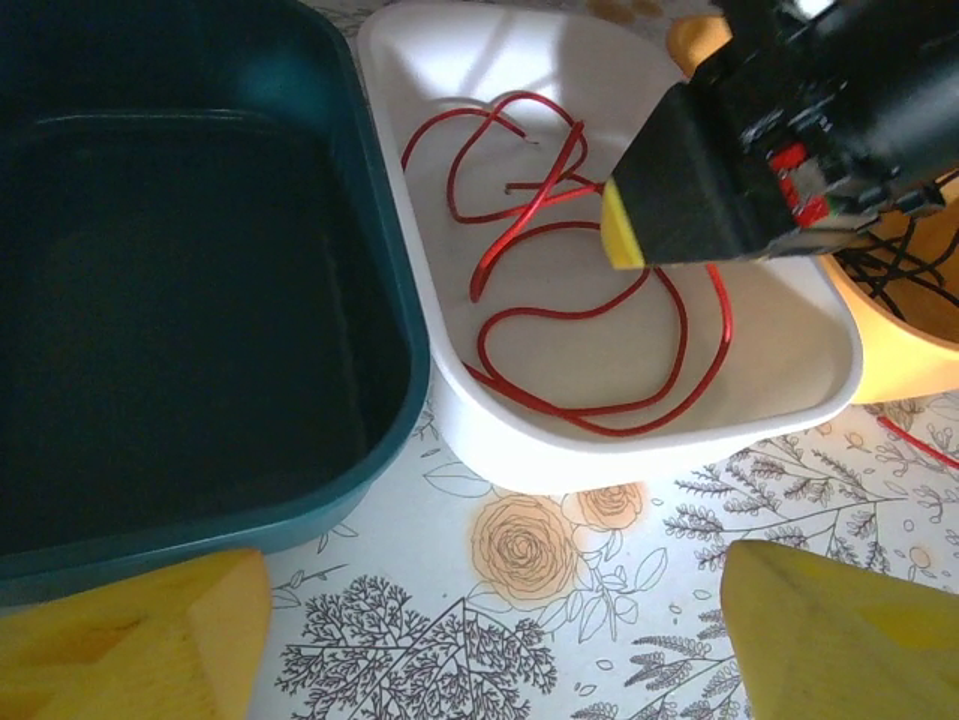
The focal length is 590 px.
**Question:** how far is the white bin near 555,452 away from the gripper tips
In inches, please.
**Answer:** 2.8 inches

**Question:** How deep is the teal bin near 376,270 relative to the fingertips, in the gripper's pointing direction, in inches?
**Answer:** 4.9 inches

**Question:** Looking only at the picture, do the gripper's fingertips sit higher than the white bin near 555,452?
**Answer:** No

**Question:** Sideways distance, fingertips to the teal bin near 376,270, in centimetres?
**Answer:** 3.9 centimetres to the left

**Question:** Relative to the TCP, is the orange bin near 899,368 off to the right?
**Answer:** Yes

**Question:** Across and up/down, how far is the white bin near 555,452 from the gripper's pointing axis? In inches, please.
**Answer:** 0.7 inches to the right, 0.8 inches down

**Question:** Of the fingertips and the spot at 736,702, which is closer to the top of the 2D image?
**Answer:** The fingertips

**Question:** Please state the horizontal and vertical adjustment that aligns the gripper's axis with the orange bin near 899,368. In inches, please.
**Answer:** 6.7 inches to the right, 1.4 inches down

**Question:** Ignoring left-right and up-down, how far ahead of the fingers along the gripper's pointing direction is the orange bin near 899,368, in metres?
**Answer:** 0.145 metres

